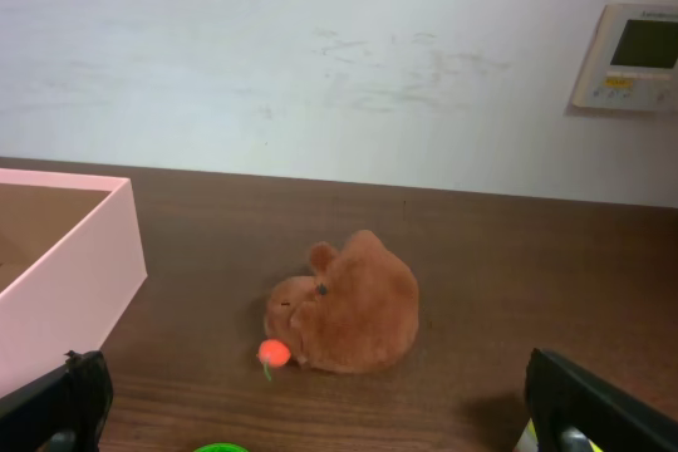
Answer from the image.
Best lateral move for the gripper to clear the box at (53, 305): right.
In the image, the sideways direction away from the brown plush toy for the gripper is left.
